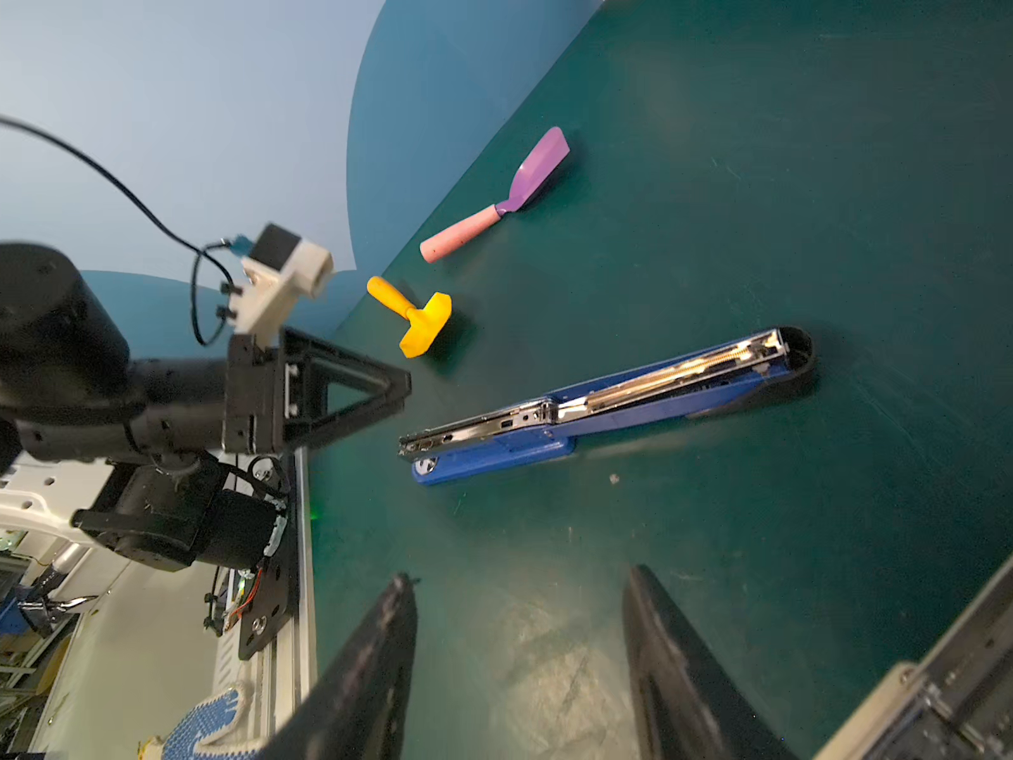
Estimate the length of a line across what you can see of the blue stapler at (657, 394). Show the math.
Physical span ≈ 26.7 cm
Opposite edges: (410, 460), (814, 353)
Span in the image = √((814 − 410)² + (460 − 353)²) = 418 px
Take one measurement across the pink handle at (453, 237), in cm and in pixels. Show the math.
Physical span ≈ 9.9 cm
Opposite edges: (422, 255), (498, 212)
Span in the image = √((498 − 422)² + (255 − 212)²) = 87 px
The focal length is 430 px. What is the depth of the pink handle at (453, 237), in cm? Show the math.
Depth = focal length × physical span / span in the image = 430 × 9.9 / 87 = 48.9 cm
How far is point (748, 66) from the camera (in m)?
0.347
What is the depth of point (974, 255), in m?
0.188
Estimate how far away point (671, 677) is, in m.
0.072
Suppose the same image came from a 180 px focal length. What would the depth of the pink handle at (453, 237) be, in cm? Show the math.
Depth = focal length × physical span / span in the image = 180 × 9.9 / 87 = 20.5 cm
